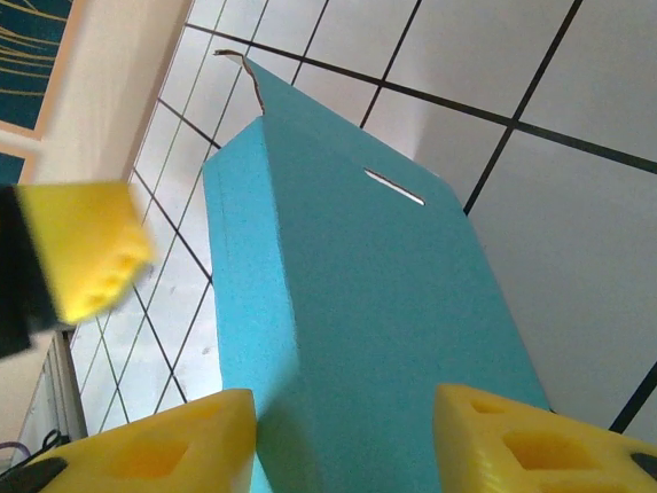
* **deeper of point column 314, row 217 and point column 398, row 17:** point column 398, row 17
* **depth reading for the blue panel at column 344, row 329:** 4.2 inches
* **point column 578, row 322 camera range:** 6.9 inches
* **nearer of point column 321, row 492 and point column 486, row 250:** point column 321, row 492
* **nearest to cam (point column 495, row 195|point column 578, row 445):** point column 578, row 445
* **the blue panel at column 344, row 329 to point column 495, row 195 dist:** 5.3 inches
